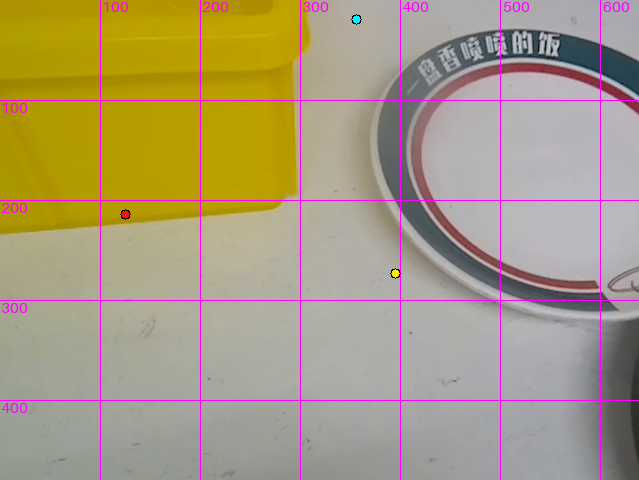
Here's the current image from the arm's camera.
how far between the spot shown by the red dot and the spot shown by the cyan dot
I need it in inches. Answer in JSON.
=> {"answer_in": 7.2}
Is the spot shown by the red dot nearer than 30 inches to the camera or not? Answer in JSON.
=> {"answer": true}
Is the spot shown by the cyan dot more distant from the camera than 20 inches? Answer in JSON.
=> {"answer": false}
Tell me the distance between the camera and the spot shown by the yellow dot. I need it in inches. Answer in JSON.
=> {"answer_in": 11.5}
